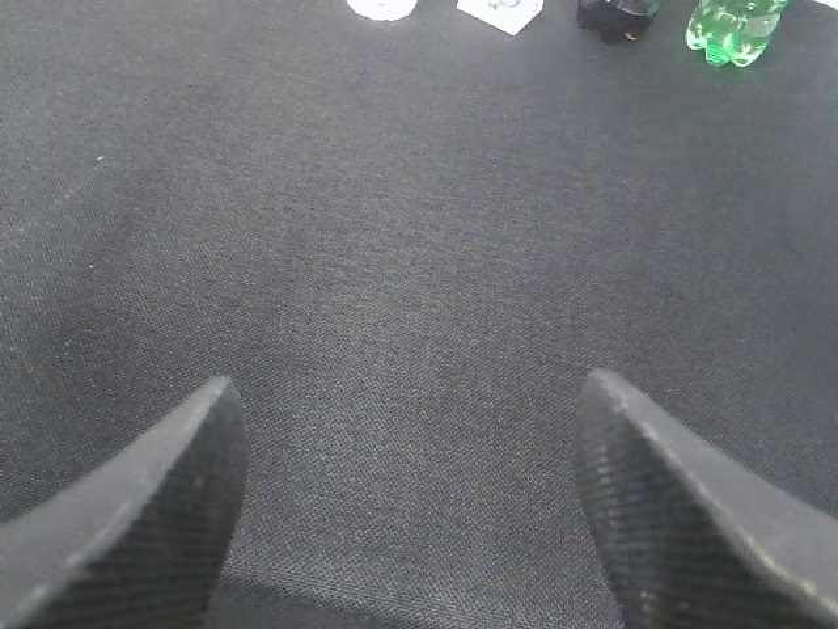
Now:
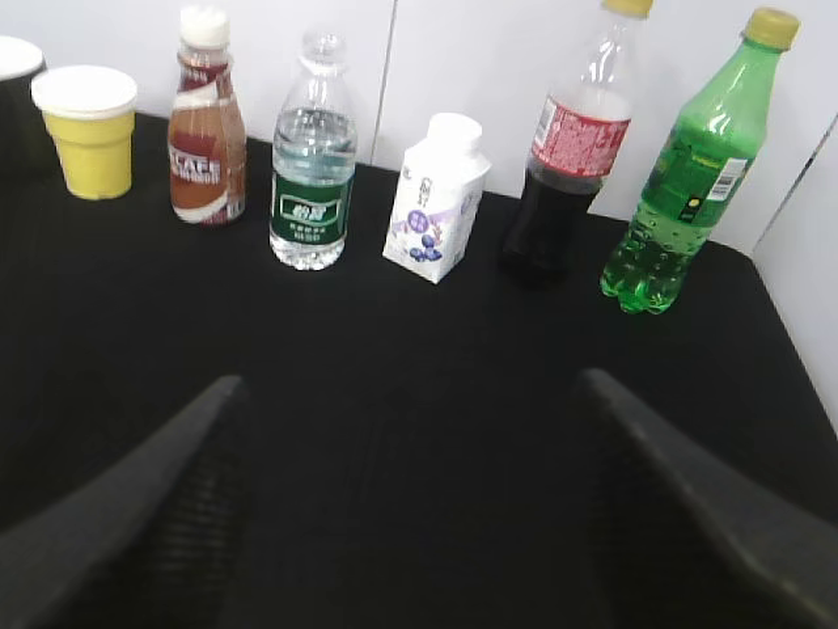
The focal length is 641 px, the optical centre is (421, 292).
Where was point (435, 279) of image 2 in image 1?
[513, 30]
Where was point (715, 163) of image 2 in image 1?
out of view
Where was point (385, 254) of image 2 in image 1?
[459, 6]
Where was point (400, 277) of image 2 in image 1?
[476, 28]
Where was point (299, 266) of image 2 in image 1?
[374, 17]
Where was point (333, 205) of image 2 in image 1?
out of view
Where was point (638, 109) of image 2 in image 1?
out of view
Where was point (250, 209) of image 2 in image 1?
out of view
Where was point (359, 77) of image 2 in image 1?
out of view
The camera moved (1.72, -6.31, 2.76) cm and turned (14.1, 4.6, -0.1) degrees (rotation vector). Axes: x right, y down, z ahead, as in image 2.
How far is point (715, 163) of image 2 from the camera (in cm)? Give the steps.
In image 1: out of view, so can't triangulate
Depth by eye ≈ 43.7 cm
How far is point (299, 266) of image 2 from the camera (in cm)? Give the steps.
In image 1: (374, 17)
Lens distortion: small
Corrected for the turn = (374, 17) rotated by (-14.1, -4.6, 0.1) degrees = (327, 188)
Shift in y = 188 − 266 = -78 px
Pixels from centre = 188 − 292 = -104 px
Depth = (focal length × move down − pixels from centre × move ahead) ÷ shift = (641 × (-6.31) − (-104) × 2.76) ÷ (-78) = (-4044.71 − (-287.04)) ÷ (-78) = -3757.67 ÷ (-78) = 48.2 cm
